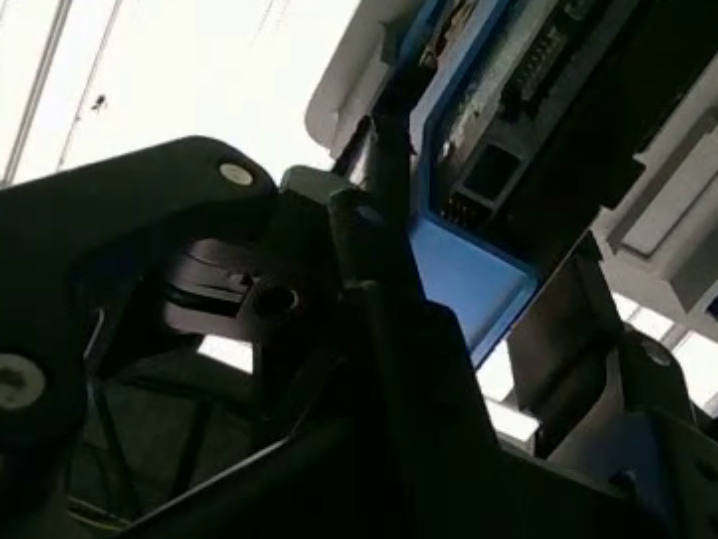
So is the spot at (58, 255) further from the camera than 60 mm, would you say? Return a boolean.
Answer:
true
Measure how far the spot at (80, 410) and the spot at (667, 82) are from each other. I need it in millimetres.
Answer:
85 mm
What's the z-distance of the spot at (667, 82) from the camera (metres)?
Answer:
0.106 m
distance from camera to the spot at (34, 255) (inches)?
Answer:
3.1 in
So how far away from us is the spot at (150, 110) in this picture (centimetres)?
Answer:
28.0 cm
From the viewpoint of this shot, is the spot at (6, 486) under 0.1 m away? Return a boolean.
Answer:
true
